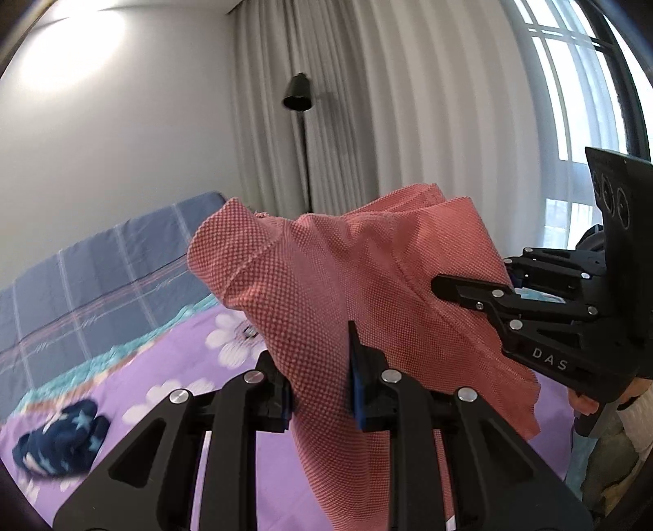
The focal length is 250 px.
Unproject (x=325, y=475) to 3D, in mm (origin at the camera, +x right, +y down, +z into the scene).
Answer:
(1, 89, 79)

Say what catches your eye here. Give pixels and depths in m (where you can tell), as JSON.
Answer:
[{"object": "blue plaid pillow", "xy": [102, 270]}, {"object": "navy star-patterned garment", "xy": [61, 445]}, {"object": "floor lamp", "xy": [300, 123], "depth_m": 1.128}, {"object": "purple flowered bedspread", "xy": [151, 367], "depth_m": 0.494}, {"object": "coral-red knitted garment", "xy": [367, 286], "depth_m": 0.139}]

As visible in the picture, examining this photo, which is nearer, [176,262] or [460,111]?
[460,111]

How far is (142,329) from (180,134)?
3.465ft

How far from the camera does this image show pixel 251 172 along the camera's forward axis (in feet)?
4.757

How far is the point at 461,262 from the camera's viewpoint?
0.439ft

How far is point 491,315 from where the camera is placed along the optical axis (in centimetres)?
10.5

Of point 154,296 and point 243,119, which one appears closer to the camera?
point 154,296

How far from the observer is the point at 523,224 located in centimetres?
69.3

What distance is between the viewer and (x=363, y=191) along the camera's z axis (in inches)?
40.77

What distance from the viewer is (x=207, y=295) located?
95.7 centimetres

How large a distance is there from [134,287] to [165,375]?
513mm

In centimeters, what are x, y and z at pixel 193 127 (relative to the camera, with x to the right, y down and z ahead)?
(-76.5, -80.9, 116.7)

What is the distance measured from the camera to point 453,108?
71.8cm

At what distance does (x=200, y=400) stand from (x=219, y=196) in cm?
129.3

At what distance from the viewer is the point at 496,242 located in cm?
78.5

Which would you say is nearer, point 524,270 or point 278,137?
point 524,270

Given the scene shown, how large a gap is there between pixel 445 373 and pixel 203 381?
525 mm
